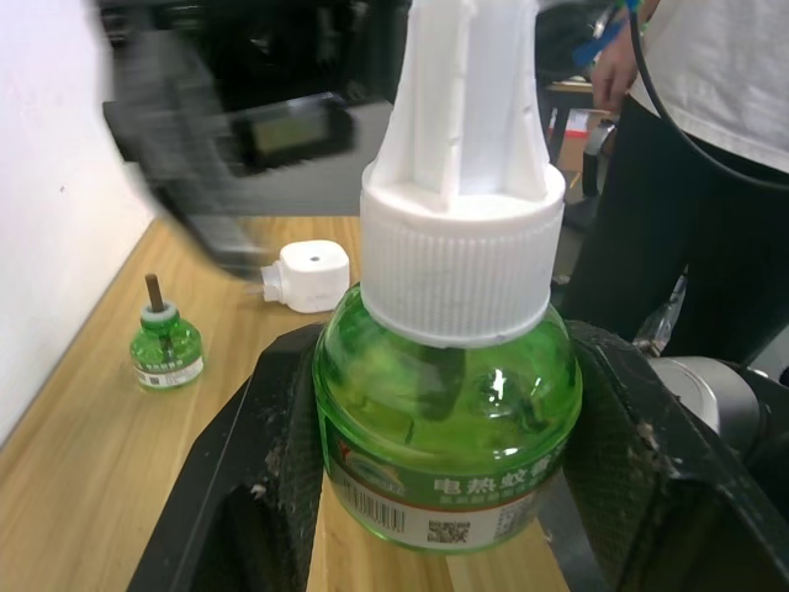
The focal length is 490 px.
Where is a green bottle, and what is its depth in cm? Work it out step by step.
Position in the image: (165, 348)
Endpoints: (154, 276), (172, 388)
Apparent size = sqrt((172 - 154)^2 + (388 - 276)^2) = 113 px
True size ≈ 7.7 cm
Depth = focal length * true size / apparent size = 490 * 7.7 / 113 = 33.4 cm
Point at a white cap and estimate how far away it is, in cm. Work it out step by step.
Position in the image: (464, 191)
Endpoints: (364, 173), (559, 173)
Apparent size = 559 - 364 = 195 px
True size ≈ 2.5 cm
Depth = focal length * true size / apparent size = 490 * 2.5 / 195 = 6.3 cm
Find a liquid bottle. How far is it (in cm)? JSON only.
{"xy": [448, 376], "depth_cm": 6.4}
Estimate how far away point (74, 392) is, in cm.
32.8
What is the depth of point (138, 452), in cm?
29.0
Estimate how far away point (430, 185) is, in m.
0.060
